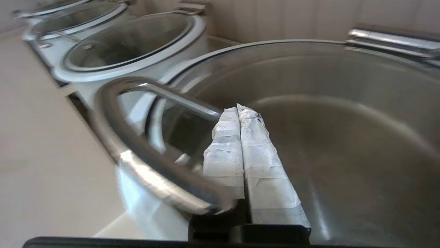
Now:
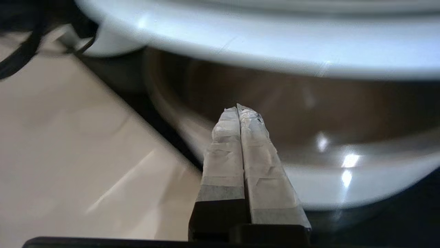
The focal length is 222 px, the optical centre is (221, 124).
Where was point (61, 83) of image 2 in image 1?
[58, 144]
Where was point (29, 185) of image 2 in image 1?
out of view
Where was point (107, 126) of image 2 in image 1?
[98, 203]
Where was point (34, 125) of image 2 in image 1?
[19, 191]
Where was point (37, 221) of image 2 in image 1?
out of view
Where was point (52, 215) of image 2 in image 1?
out of view
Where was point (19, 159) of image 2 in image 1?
out of view
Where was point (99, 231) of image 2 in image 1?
out of view
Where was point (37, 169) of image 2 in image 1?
out of view
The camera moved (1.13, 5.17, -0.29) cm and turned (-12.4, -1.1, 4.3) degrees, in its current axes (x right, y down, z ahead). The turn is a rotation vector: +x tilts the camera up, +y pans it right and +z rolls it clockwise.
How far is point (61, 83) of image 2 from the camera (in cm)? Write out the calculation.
Same point in image 1: (58, 144)
Lens distortion: small
With the camera's turn undone = (58, 144) rotated by (12.4, 1.1, -4.3) degrees = (65, 108)
Shift in y = 108 − 83 = 25 px
Pixels from centre = 108 − 124 = -16 px
Depth = (focal length × move down − pixels from centre × move ahead) ÷ shift = (222 × 5.17 − (-16) × (-0.29)) ÷ 25 = (1147.74 − 4.64) ÷ 25 = 1143.1 ÷ 25 = 45.7 cm
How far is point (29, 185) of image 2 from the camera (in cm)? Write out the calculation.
Same point in image 1: out of view, so can't triangulate
Estimated depth ≈ 30.5 cm
